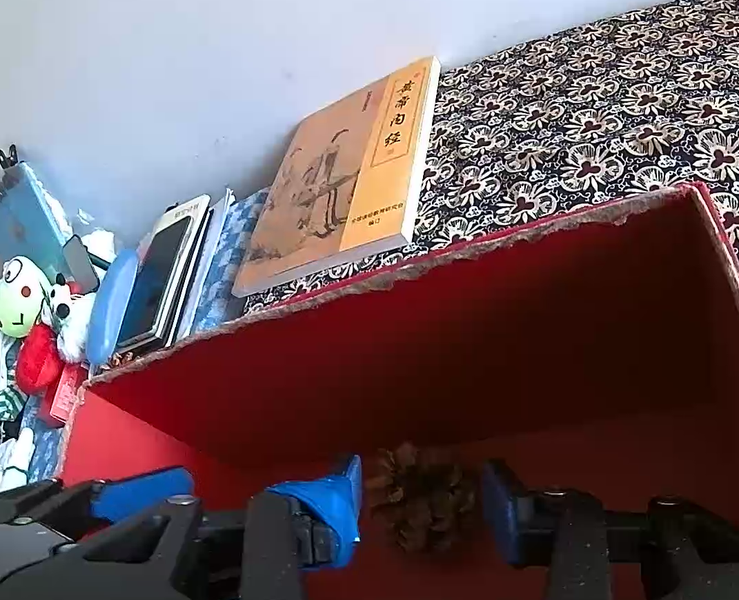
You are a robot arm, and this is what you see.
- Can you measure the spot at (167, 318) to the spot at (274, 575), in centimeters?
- 49.0 centimeters
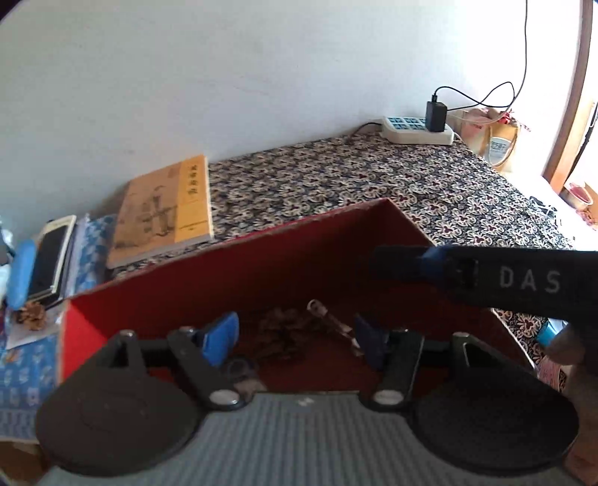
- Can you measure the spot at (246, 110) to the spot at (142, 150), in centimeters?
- 22.6 centimeters
